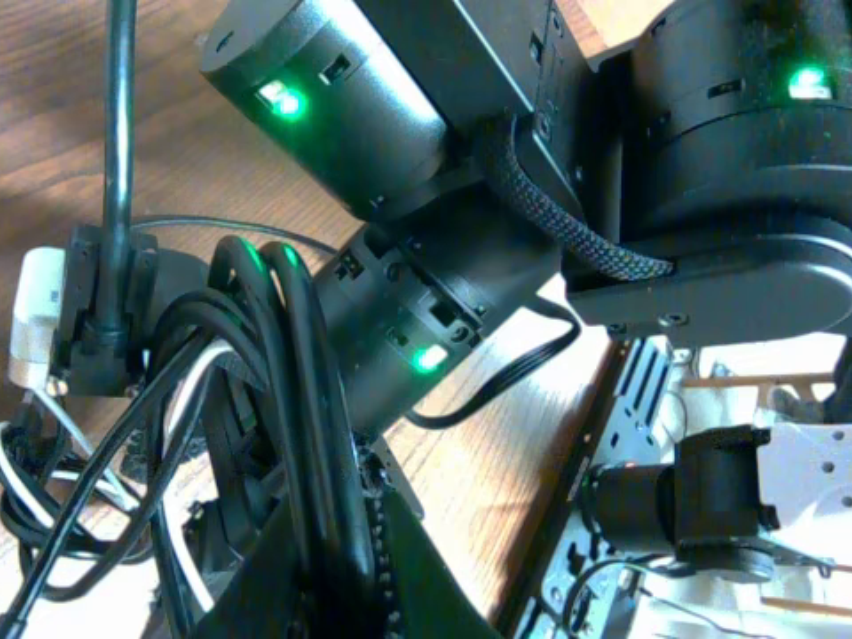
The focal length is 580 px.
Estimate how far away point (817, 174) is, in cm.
11.4
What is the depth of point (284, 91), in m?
0.129
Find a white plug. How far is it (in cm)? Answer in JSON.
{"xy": [43, 265], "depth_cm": 15.5}
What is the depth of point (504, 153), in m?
0.134
